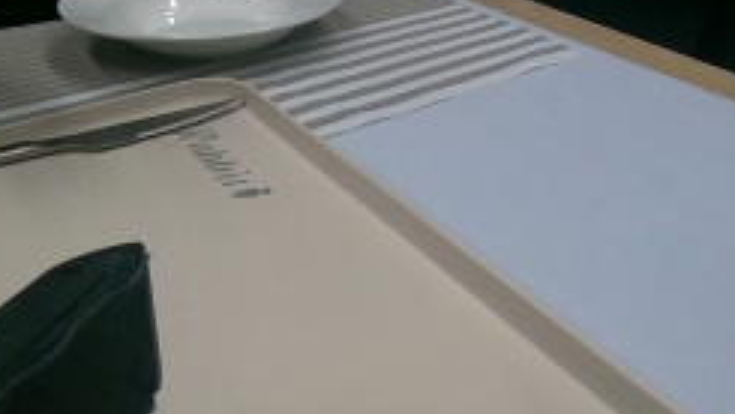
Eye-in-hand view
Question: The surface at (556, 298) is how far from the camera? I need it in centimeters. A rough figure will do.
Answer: 28 cm.

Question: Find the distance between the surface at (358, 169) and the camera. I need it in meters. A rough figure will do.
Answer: 0.34 m.

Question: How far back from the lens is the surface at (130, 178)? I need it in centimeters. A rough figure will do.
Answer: 35 cm.

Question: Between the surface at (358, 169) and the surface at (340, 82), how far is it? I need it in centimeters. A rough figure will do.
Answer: 14 cm.

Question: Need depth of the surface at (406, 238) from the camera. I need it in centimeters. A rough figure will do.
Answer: 30 cm.

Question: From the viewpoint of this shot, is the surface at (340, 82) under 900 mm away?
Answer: Yes.

